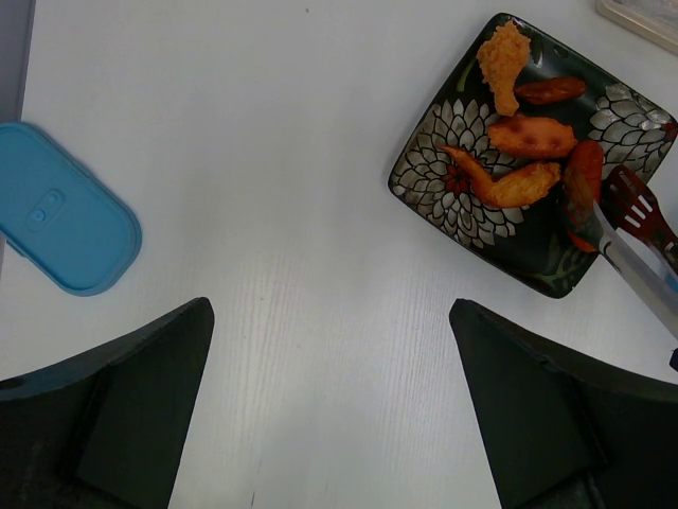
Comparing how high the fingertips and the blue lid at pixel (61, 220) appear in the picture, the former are lower.
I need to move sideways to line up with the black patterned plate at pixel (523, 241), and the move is 6.6 inches to the right.
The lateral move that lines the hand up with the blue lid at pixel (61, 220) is 10.6 inches to the left.
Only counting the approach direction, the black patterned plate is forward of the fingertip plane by 6.8 inches.
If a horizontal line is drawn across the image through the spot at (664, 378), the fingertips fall above it.
